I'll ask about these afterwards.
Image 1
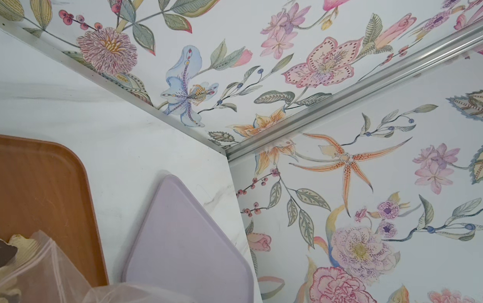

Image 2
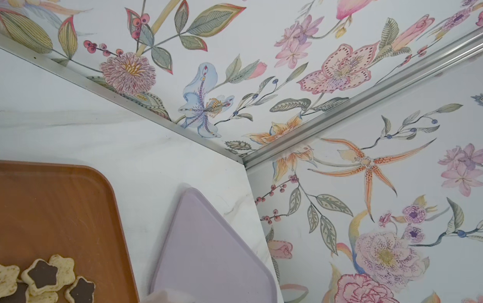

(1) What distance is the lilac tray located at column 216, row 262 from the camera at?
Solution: 433 mm
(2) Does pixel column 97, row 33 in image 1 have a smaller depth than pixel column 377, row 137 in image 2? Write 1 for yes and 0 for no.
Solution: 1
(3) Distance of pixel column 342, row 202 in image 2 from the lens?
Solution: 681 mm
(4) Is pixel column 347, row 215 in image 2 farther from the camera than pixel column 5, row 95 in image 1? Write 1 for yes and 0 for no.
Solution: 1
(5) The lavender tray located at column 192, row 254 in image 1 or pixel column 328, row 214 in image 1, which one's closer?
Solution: The lavender tray located at column 192, row 254 in image 1
